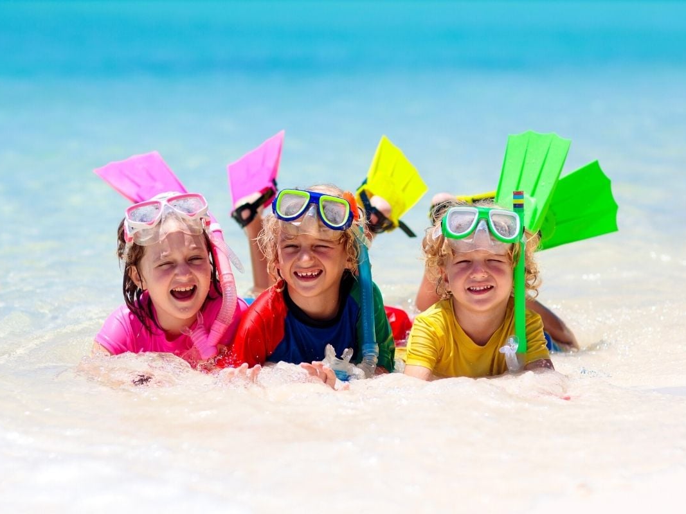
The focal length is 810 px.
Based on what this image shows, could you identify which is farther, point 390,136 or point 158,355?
point 390,136

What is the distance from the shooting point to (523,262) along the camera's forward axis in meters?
3.20

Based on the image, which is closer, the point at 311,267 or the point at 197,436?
the point at 197,436

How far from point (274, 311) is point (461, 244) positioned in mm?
831

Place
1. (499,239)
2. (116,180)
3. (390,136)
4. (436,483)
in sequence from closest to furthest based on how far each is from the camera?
(436,483) → (499,239) → (116,180) → (390,136)

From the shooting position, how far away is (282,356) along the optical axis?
134 inches

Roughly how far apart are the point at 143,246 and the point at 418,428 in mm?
1555

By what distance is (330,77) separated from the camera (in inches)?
749

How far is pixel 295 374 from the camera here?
10.1 feet

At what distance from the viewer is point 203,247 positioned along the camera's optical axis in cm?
342

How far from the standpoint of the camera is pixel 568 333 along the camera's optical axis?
4160 mm

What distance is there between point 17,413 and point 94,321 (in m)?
2.05

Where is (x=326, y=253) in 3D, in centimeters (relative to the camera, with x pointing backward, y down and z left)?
(-333, -1, 7)

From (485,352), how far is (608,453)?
109cm

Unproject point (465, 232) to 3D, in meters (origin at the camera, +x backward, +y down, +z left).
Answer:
(-3.15, -0.10, -0.48)

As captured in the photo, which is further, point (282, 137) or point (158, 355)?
point (282, 137)

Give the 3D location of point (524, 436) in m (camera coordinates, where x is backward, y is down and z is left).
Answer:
(-2.36, 0.52, -0.53)

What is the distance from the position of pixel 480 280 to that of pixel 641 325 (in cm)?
164

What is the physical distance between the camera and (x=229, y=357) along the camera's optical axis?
3324 millimetres

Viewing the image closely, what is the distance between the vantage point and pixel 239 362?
3267mm

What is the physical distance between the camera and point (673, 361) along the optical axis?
143 inches

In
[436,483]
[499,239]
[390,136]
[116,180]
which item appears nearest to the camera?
[436,483]

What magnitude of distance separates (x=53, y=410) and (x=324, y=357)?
46.8 inches
